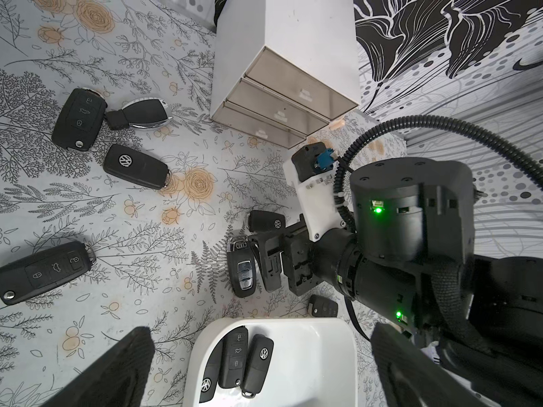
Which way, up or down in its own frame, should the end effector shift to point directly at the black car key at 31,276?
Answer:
down
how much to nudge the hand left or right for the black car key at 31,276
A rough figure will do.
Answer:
left 20 cm
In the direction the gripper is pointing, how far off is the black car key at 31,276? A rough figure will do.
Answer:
around 9 cm
